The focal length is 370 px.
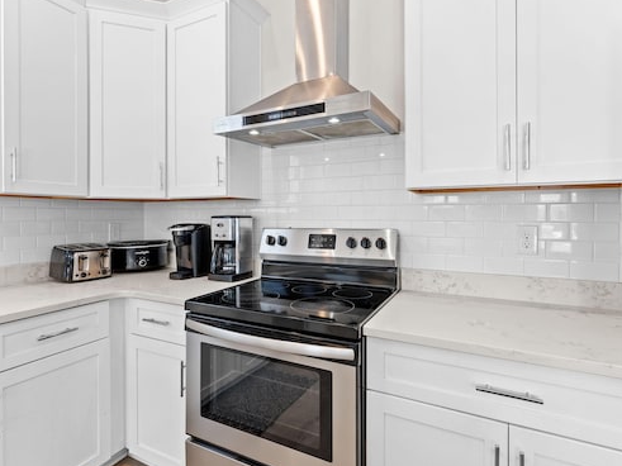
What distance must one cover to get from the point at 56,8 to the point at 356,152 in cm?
171

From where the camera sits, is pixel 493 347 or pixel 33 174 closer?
pixel 493 347

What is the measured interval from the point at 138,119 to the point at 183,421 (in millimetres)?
1642

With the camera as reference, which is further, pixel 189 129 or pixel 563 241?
pixel 189 129

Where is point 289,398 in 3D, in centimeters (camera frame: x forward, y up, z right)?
(138, -61, -8)

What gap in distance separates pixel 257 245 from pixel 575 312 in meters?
1.58

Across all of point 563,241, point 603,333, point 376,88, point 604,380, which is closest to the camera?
point 604,380

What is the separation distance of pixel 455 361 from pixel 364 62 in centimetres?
153

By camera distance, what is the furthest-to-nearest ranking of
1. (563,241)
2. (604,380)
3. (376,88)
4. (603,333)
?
(376,88), (563,241), (603,333), (604,380)

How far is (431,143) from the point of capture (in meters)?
1.45

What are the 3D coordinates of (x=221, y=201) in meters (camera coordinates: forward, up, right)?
(2.35, 0.20, -0.58)

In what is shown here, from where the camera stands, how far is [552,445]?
103cm

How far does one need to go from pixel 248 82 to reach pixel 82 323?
154 cm

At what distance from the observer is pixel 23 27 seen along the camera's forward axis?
168cm

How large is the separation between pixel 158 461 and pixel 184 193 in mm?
1368

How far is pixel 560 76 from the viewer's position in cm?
124

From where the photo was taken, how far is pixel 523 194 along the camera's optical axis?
63.4 inches

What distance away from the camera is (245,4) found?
6.65 ft

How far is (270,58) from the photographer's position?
221 cm

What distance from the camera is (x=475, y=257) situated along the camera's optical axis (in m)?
1.71

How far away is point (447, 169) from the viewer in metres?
1.43

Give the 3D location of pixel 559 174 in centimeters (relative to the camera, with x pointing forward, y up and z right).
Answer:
(126, 20, 85)

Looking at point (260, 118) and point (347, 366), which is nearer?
point (347, 366)
